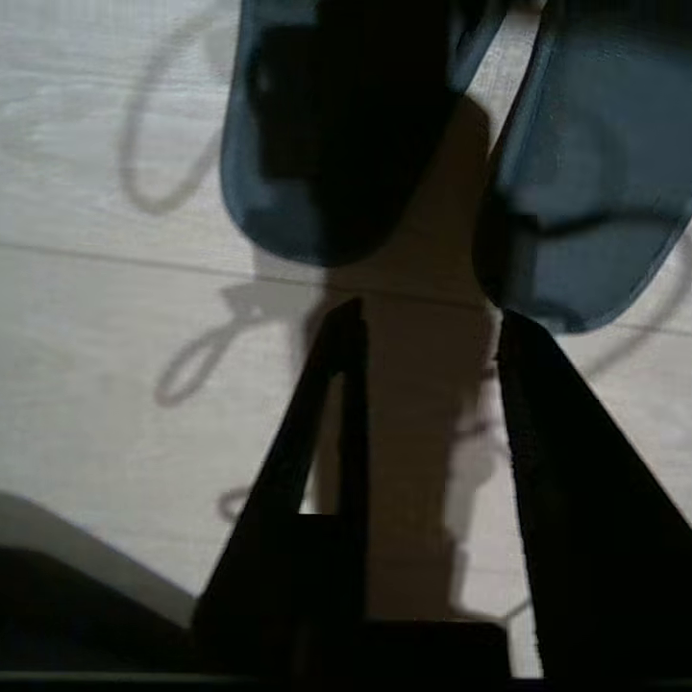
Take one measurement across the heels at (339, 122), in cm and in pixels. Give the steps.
Real size ≈ 8.5 cm
Edges: (227, 106), (440, 137)
Size in pixels = √((440 - 227)² + (137 - 106)²) = 215 px
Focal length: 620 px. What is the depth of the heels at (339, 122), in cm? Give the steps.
Distance from the camera = focal length · real size / size in pixels = 620 · 8.5 / 215 = 24.5 cm
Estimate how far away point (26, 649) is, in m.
0.39
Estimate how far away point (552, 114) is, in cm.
23.2
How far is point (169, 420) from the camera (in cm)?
34.3
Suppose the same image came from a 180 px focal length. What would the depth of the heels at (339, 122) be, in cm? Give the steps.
Distance from the camera = focal length · real size / size in pixels = 180 · 8.5 / 215 = 7.1 cm
